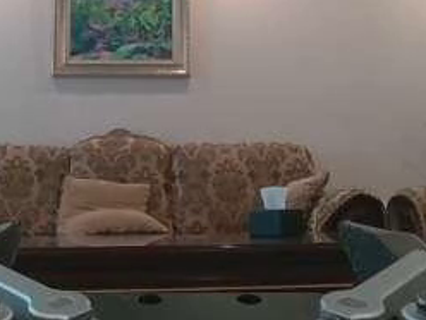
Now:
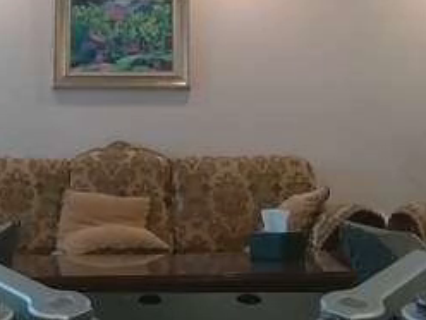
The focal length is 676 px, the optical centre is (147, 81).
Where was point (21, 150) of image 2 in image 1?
[21, 137]
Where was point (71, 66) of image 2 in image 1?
[71, 54]
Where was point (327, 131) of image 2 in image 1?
[326, 119]
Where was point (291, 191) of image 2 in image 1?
[289, 178]
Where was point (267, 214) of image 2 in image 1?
[266, 191]
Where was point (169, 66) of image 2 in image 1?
[168, 54]
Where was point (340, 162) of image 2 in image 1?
[339, 150]
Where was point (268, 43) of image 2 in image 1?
[267, 32]
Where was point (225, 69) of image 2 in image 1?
[225, 58]
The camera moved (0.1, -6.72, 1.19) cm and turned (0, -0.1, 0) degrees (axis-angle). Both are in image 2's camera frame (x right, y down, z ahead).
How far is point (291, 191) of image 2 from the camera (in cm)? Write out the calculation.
Match in image 1: (289, 178)
Lens distortion: small
Corrected for the turn = (289, 178) rotated by (0, 0.1, 0) degrees = (290, 178)
Shift in y = 178 - 191 = -13 px
Pixels from centre = 178 - 81 = 97 px
Depth = (focal length * move down - pixels from centre * move ahead) / shift = (676 * (-6.72) - 97 * 1.19) / (-13) = (-4542.72 - 115.43) / (-13) = -4658.15 / (-13) = 358.3 cm
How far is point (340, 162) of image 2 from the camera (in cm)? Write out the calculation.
Match in image 1: (339, 150)
Lens distortion: small
Corrected for the turn = (339, 150) rotated by (0, 0.1, 0) degrees = (340, 150)
Shift in y = 150 - 162 = -12 px
Pixels from centre = 150 - 81 = 69 px
Depth = (focal length * move down - pixels from centre * move ahead) / shift = (676 * (-6.72) - 69 * 1.19) / (-12) = (-4542.72 - 82.11) / (-12) = -4624.83 / (-12) = 385.4 cm
